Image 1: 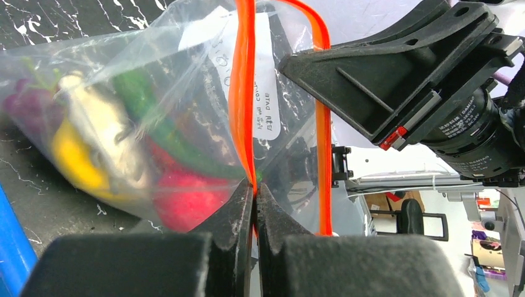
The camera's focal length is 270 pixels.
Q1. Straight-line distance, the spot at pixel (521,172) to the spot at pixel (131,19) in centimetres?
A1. About 48.6 cm apart.

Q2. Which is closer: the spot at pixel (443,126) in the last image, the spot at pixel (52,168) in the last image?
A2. The spot at pixel (443,126) in the last image sits closer.

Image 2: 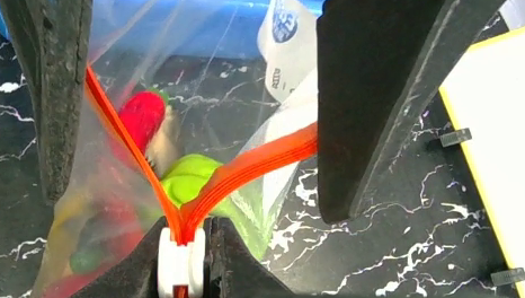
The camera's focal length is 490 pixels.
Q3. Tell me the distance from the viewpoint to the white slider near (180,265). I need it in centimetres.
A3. Looks like 11.4 cm.

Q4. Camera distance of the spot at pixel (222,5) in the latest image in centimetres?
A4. 36.3 cm or so.

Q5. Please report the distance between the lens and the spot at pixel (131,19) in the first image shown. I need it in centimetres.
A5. 38.0 cm, roughly.

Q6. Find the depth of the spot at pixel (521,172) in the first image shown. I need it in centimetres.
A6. About 23.2 cm.

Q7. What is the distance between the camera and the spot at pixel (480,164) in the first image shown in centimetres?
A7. Depth: 21.7 cm.

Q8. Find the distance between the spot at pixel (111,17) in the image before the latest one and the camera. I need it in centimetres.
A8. 35.9 cm from the camera.

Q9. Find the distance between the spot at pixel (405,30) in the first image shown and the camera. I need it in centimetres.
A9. The camera is 18.3 cm from the spot at pixel (405,30) in the first image shown.

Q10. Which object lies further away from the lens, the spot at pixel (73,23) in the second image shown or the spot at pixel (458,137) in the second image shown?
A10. I think the spot at pixel (458,137) in the second image shown.

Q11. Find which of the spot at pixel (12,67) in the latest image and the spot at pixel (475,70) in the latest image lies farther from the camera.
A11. It would be the spot at pixel (475,70) in the latest image.

